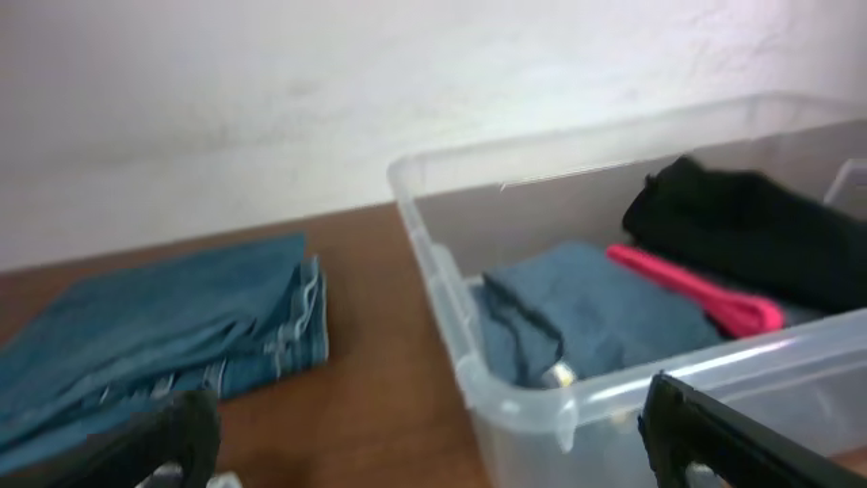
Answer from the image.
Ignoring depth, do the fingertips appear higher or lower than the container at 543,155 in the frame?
lower
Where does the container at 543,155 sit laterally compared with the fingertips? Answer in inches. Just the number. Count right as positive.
3.8
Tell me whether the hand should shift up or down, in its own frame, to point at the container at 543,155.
down
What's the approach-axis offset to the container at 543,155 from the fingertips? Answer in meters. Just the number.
0.316
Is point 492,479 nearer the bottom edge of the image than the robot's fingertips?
yes
